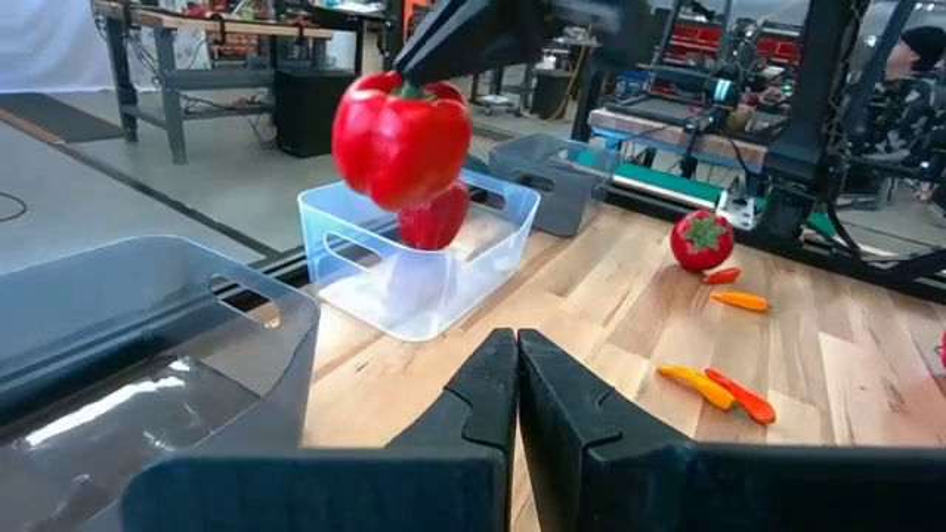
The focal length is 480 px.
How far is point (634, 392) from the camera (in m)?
0.344
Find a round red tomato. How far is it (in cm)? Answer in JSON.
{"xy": [701, 235], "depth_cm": 52.3}
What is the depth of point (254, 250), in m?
2.262
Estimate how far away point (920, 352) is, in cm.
46.1
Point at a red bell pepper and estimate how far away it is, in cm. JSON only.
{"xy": [432, 220], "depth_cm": 43.8}
